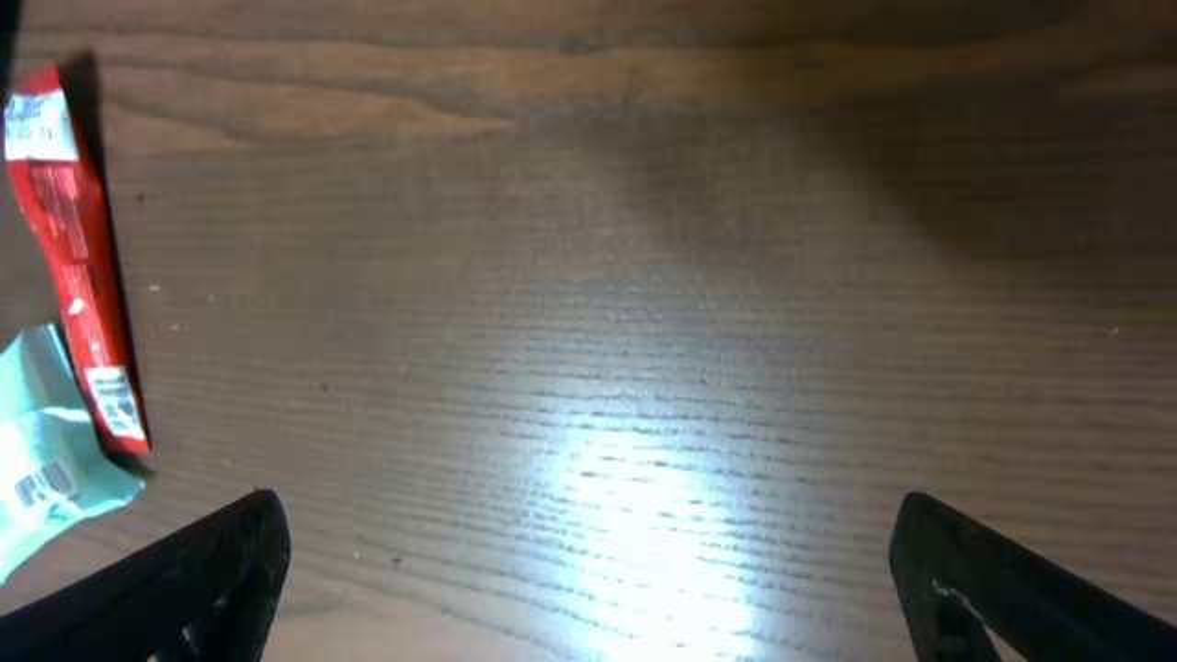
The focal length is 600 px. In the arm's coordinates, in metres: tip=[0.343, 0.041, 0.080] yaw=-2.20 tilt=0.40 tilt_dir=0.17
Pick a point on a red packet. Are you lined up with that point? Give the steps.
Red packet: pixel (50, 166)
Where the gripper would land: (671, 398)
Gap right in the picture ≈ -0.235 m
Gap up in the picture ≈ 0.074 m
Picture right, in the arm's axes = (cos(yaw), sin(yaw)) = (cos(-2.20), sin(-2.20)) = (-0.589, -0.808)
Picture up, in the arm's axes = (-sin(yaw), cos(yaw)) = (0.808, -0.589)
Move = gap right × picture right + gap up × picture up = -0.235 × (-0.589, -0.808) + 0.074 × (0.808, -0.589) = (0.198, 0.146) m
New position = tip + move = (0.343, 0.041) + (0.198, 0.146) = (0.541, 0.187) m
Distance to move = √(0.198² + 0.146²) = 0.246 m
Lined up (within 0.02 m)? 0.246 ≥ 0.02, so no
